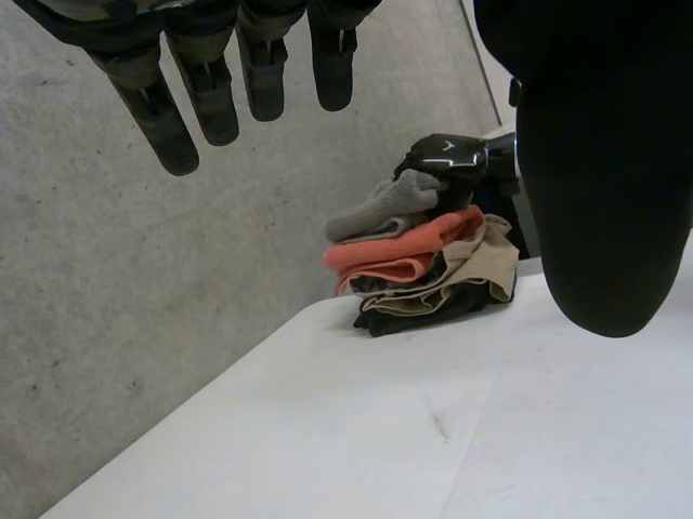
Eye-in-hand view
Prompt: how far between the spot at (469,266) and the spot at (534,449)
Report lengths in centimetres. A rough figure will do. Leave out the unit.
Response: 27

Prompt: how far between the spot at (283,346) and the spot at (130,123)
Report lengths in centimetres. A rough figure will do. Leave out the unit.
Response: 49

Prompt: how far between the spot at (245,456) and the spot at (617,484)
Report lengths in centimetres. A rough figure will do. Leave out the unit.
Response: 37

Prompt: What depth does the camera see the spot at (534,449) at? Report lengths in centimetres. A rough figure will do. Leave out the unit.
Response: 33

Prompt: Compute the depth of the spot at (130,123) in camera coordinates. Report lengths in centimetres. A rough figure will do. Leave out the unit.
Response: 76

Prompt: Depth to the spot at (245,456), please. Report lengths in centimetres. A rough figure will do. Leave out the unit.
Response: 48

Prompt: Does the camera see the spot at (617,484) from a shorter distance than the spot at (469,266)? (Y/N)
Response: Y

